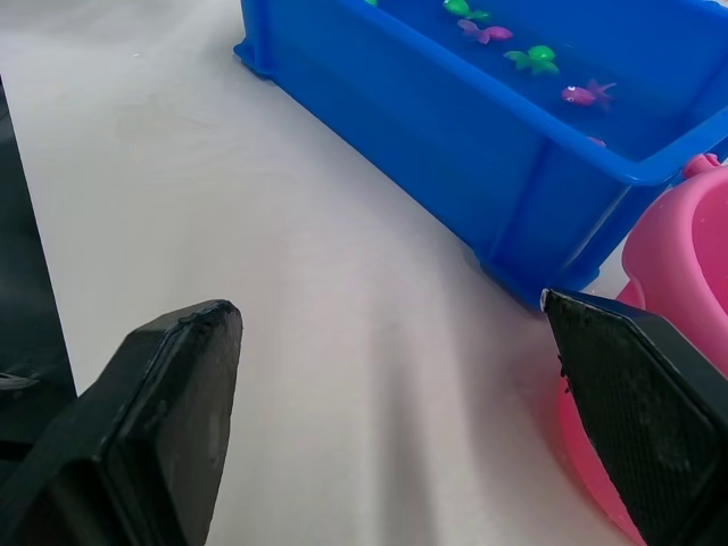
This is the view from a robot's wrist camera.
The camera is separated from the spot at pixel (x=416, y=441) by 168 millimeters.
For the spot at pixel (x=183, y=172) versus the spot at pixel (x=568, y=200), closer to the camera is the spot at pixel (x=568, y=200).
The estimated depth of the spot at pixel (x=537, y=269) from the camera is 193 millimeters.
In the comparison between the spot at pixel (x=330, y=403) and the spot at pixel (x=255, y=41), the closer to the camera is the spot at pixel (x=330, y=403).
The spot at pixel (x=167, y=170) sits 244 millimeters from the camera.
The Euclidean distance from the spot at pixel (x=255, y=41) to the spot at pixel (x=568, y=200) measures 223 millimeters.
